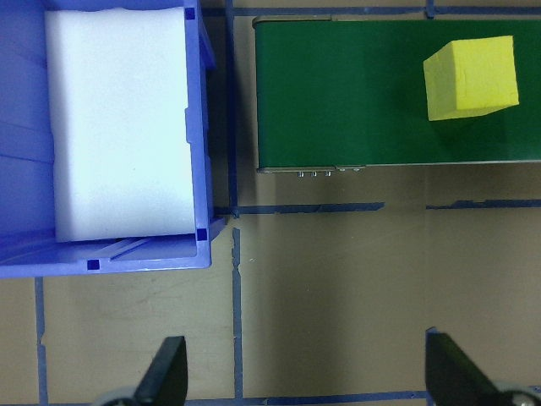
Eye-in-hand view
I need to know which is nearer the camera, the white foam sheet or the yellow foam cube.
the yellow foam cube
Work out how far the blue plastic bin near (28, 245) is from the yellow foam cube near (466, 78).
441 mm
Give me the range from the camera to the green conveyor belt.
400 mm
